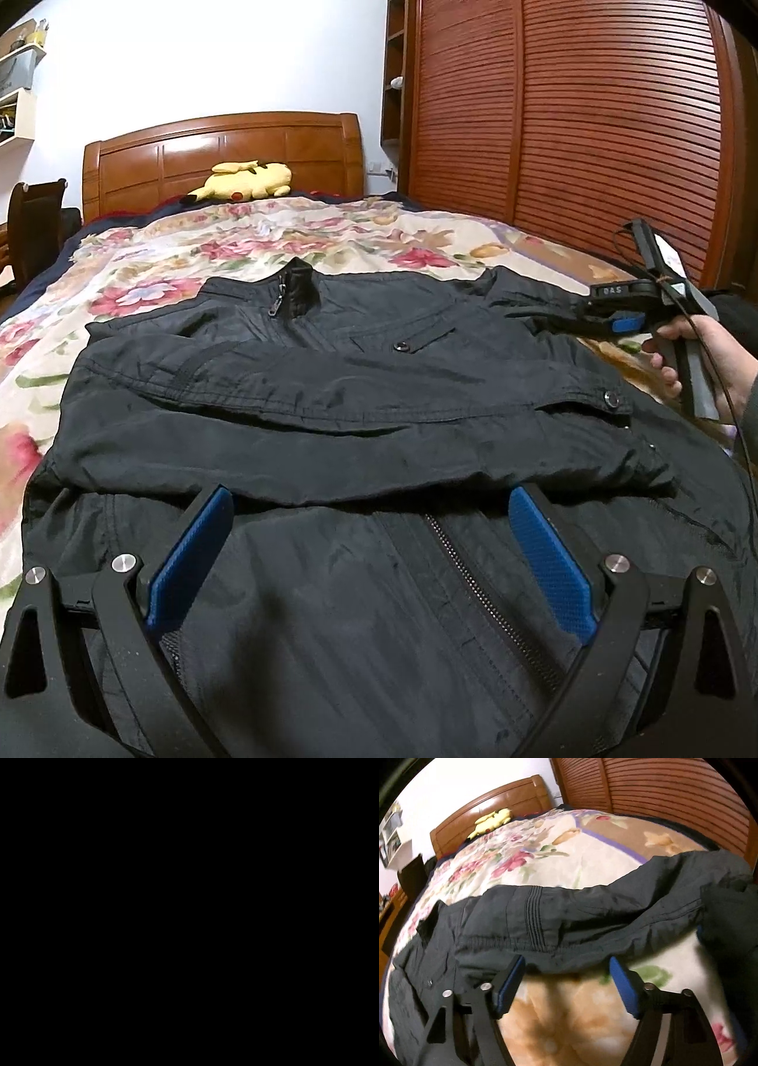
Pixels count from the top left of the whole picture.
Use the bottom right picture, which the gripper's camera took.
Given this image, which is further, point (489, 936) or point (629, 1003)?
point (489, 936)

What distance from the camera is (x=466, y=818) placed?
3.433 feet

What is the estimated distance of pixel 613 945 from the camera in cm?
12.3

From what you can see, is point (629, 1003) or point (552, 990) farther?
point (552, 990)

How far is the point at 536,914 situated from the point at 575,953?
47mm

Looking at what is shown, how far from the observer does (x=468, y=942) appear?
134 mm

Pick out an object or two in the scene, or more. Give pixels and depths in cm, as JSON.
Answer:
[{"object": "sleeve", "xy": [568, 928], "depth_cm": 13.3}]

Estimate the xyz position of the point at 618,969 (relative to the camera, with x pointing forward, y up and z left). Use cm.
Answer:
(9.7, -3.1, -3.3)

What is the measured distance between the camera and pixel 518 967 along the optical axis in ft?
0.323

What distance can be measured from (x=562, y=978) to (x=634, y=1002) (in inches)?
3.18

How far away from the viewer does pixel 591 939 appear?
0.132m

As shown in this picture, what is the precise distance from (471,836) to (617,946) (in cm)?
144.6

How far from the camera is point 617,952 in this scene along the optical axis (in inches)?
4.65

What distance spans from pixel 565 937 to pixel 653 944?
78 mm

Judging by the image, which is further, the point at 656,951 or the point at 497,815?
the point at 497,815

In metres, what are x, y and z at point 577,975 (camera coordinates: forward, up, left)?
(0.136, -0.048, -0.007)

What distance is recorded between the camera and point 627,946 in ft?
0.389

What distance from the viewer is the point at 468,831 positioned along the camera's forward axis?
1084 millimetres
